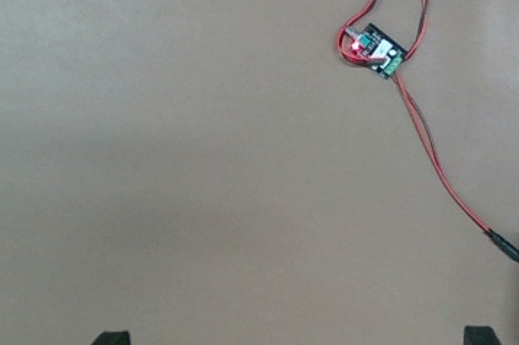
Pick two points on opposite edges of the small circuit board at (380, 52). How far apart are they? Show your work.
Actual span: about 4.9 cm
Edges: (360, 35), (397, 67)
Span in pixels = sqrt((397 - 360)^2 + (67 - 35)^2) = 49 px
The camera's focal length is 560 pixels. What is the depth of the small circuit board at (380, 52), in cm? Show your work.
Distance from the camera = focal length * actual span / span in pixels = 560 * 4.9 / 49 = 56.0 cm
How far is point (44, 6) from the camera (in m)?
0.571
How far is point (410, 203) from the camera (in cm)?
58.2
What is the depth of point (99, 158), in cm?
58.3
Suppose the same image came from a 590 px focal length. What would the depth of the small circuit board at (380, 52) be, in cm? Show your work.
Distance from the camera = focal length * actual span / span in pixels = 590 * 4.9 / 49 = 59.0 cm
